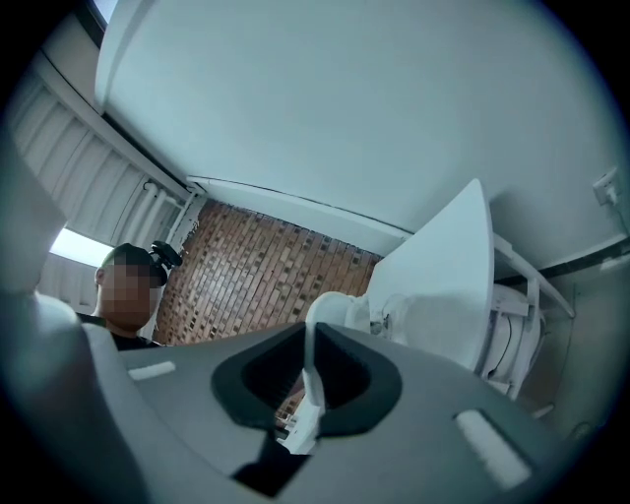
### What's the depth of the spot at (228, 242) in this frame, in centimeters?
Looks like 120.6 centimeters.

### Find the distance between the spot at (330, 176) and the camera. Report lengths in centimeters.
About 50.6 centimeters from the camera.

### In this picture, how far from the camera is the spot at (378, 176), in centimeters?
41.0 centimeters or so.

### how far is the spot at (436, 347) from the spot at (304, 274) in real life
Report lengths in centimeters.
~91.5 centimeters

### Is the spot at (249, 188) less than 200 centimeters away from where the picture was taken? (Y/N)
Y

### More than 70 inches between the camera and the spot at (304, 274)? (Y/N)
N

